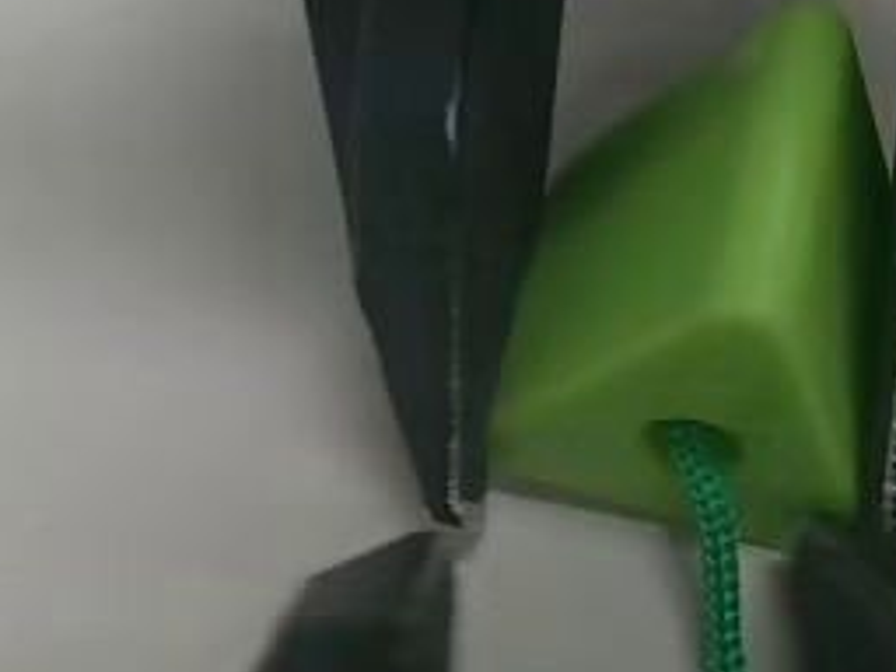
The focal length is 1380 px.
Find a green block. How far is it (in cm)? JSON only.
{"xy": [705, 239], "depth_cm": 9.4}
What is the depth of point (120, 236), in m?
0.12
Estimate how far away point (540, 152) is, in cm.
11.2
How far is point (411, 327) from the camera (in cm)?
9.9
